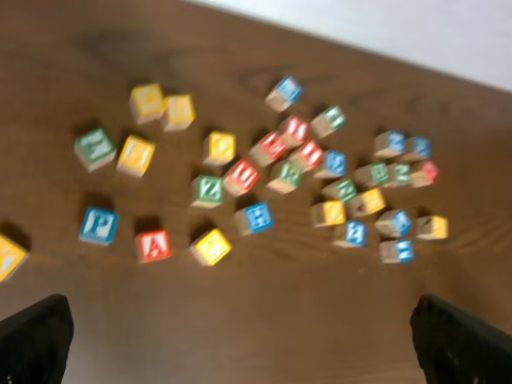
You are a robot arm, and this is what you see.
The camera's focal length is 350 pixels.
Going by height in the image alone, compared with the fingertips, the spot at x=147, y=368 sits lower.
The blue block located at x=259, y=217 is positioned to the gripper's right.
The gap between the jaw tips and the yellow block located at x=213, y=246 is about 11.5 in.
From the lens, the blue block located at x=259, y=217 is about 16.3 in away.
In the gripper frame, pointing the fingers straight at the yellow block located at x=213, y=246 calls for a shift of 1.1 in left and 6.0 in down.
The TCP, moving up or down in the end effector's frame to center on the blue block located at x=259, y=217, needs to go 5.4 in down.
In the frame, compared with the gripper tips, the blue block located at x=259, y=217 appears higher.
